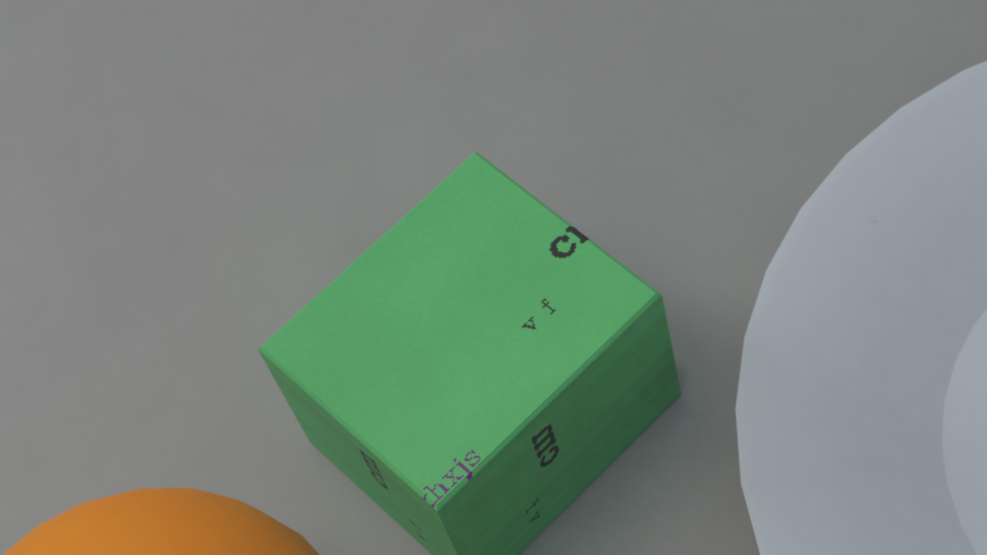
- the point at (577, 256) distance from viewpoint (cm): 41
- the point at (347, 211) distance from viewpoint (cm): 48
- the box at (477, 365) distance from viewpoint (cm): 40
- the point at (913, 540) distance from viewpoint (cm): 40
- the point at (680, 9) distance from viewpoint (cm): 49
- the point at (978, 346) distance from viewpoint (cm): 43
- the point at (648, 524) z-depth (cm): 43
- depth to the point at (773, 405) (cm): 42
